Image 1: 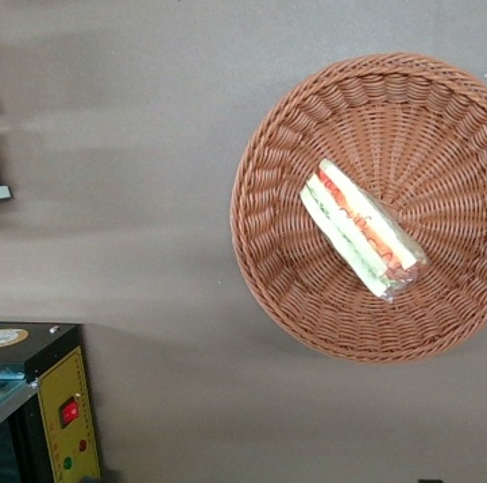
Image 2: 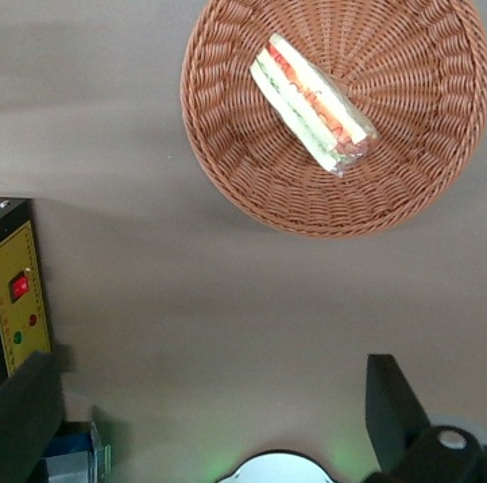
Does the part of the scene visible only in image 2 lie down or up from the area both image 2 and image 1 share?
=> down
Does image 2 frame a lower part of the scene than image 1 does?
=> yes
